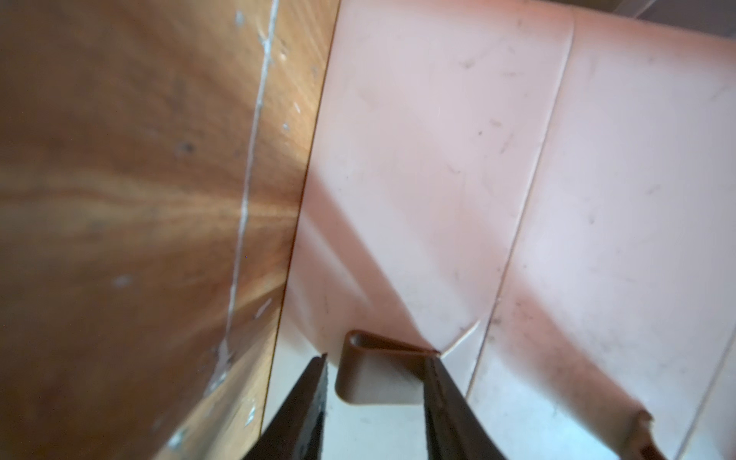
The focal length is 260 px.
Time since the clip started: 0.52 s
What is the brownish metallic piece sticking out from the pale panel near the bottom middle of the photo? a handle
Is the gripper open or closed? open
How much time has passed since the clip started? 0.52 s
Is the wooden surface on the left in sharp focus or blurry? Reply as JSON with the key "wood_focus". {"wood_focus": "blurry"}
